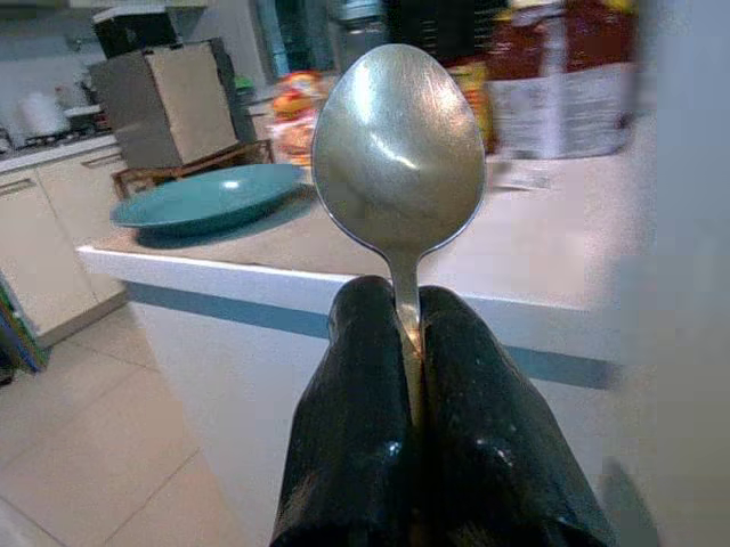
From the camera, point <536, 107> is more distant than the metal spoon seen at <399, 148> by 362 mm.
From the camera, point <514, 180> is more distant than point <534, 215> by 78 mm.
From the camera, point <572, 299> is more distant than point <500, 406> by 195 mm.
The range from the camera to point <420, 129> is 117 mm.
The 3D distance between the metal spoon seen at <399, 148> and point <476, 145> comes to 20 mm.
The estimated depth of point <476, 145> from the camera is 117 mm.
